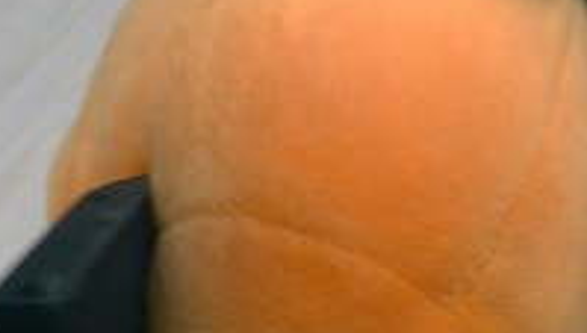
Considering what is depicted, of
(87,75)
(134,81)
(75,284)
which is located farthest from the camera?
(87,75)

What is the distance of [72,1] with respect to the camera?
27.0 centimetres

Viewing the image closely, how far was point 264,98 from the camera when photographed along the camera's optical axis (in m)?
0.08

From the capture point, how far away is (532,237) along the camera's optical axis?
80 millimetres

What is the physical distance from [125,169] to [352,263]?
3.8 centimetres

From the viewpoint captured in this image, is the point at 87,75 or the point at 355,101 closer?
the point at 355,101

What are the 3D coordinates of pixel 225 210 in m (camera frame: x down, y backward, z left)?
(0.006, -0.083, 0.009)

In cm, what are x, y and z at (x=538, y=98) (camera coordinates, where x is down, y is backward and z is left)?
(-0.9, -8.3, -3.2)

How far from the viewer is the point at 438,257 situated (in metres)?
0.08

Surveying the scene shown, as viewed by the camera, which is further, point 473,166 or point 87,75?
point 87,75

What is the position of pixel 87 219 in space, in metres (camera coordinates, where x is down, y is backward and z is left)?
(0.007, -0.081, 0.026)

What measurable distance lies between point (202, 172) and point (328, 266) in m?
0.02

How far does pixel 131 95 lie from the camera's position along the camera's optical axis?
0.310 feet

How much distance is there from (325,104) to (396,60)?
0.035 ft

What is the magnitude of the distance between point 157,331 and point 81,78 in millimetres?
176

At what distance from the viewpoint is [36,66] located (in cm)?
24.8

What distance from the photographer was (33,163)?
21.9 centimetres

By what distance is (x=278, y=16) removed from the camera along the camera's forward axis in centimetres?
8.5

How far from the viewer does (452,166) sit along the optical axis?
3.09 inches

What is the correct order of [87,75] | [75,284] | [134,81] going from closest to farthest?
[75,284] → [134,81] → [87,75]
